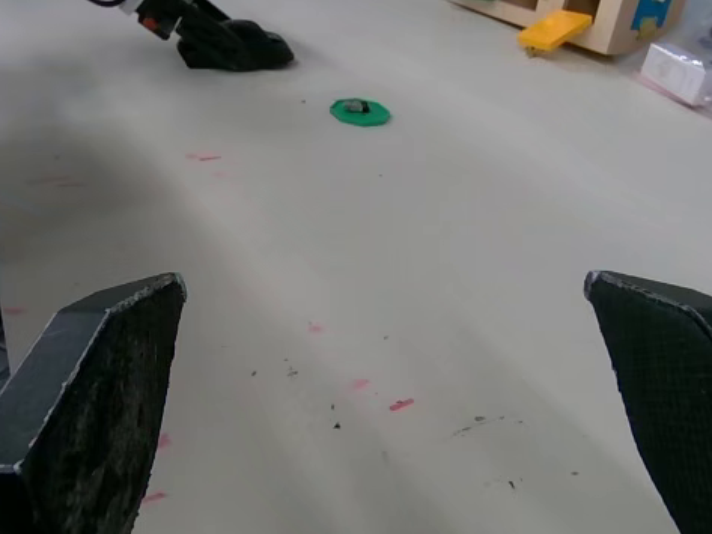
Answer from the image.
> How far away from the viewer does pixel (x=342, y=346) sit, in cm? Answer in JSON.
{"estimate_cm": 25.8}
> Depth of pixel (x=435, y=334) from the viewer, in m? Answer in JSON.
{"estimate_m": 0.273}
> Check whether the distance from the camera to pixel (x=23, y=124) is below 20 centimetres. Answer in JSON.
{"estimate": false}
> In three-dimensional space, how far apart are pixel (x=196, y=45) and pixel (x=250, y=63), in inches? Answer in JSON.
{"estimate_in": 2.0}
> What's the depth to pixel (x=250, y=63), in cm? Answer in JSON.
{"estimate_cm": 52.5}
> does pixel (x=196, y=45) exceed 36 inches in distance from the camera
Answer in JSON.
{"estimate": false}
